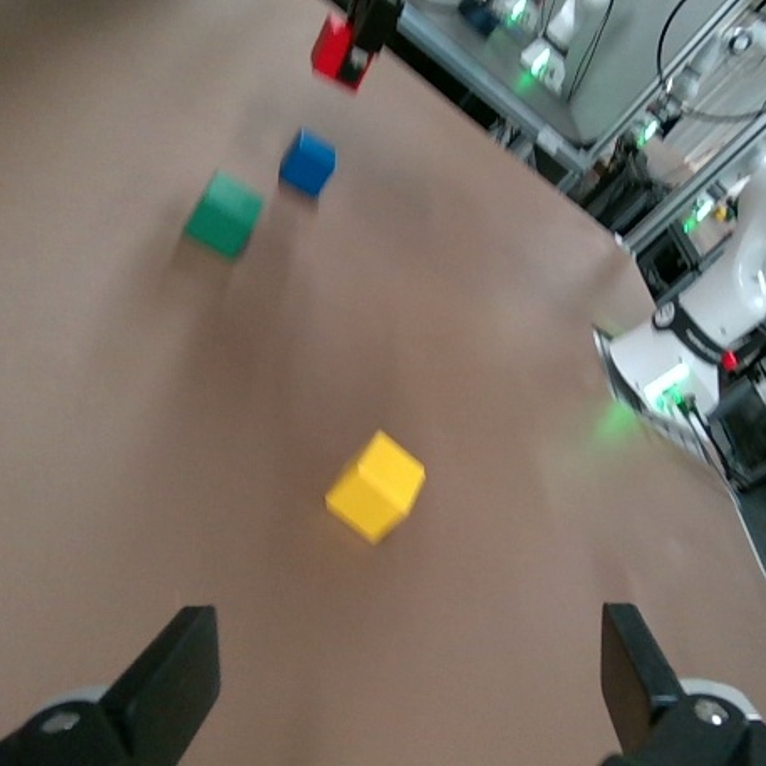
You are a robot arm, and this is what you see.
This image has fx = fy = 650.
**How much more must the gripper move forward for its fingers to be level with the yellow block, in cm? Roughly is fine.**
31 centimeters

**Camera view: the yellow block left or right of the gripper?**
left

